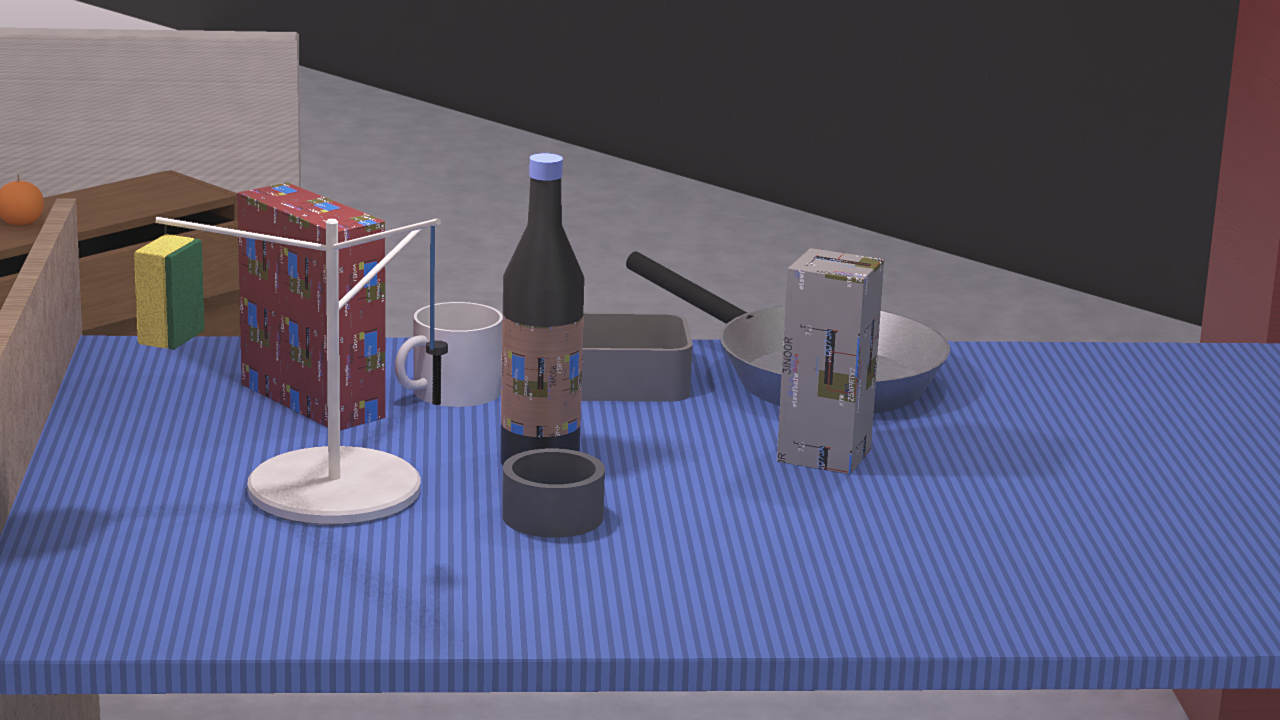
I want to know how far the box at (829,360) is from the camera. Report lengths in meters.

2.37

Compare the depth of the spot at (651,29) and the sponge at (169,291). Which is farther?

spot at (651,29)

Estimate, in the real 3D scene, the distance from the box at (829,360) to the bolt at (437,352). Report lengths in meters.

0.42

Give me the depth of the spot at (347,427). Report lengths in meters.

2.47

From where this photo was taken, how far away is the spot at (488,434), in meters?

2.47

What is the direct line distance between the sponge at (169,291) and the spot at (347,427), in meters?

0.35

